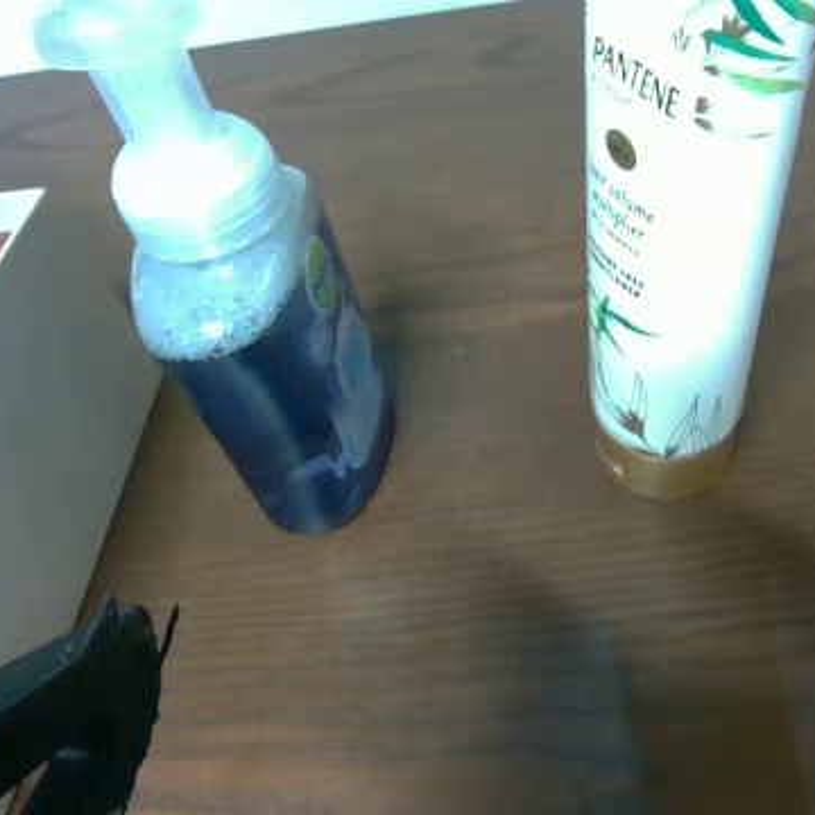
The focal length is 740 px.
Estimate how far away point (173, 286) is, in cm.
18.5
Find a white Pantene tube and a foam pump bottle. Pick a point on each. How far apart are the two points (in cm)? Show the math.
White Pantene tube: pixel (696, 69), depth ≈ 13.8 cm
Foam pump bottle: pixel (243, 297), depth ≈ 18.9 cm
Gap across the image ≈ 11.0 cm
Depth gap = 18.9 - 13.8 = 5.1 cm
Distance = √(gap across the image² + depth gap²) = √(11.0² + 5.1²) = 12.1 cm
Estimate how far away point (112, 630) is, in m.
0.086
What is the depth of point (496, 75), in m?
0.463
